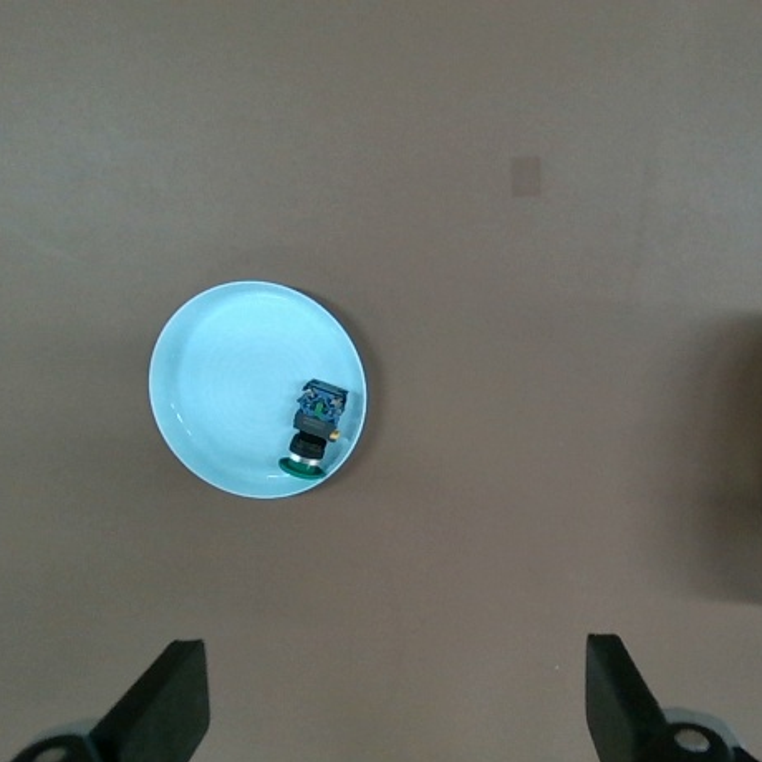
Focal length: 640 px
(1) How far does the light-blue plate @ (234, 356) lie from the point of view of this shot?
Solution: 54.7 centimetres
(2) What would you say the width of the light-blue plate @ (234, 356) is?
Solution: 18.4 centimetres
